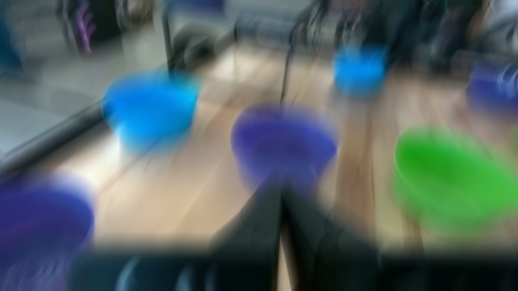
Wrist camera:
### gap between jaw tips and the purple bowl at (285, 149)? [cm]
22.9 centimeters

